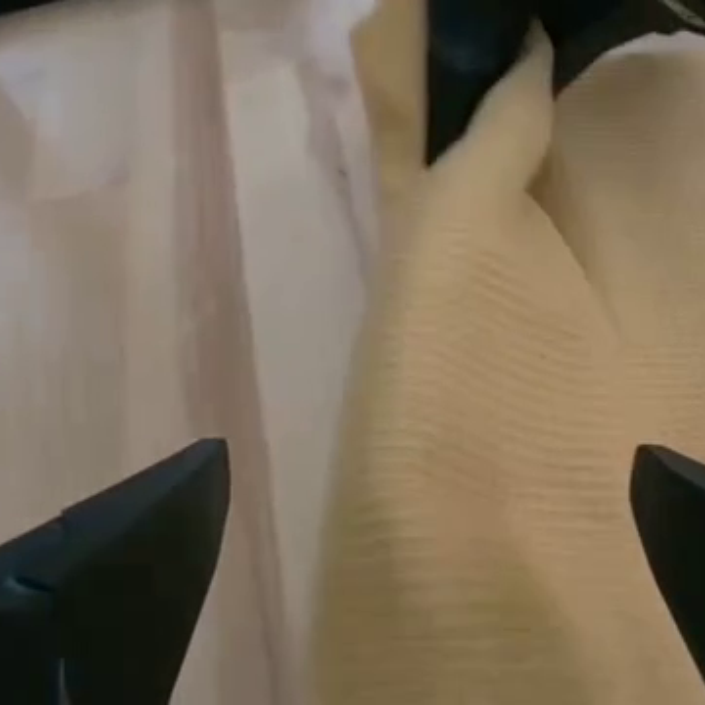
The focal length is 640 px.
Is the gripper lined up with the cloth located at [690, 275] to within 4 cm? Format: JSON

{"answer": false}

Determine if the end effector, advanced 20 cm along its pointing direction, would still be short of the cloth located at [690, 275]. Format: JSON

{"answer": false}

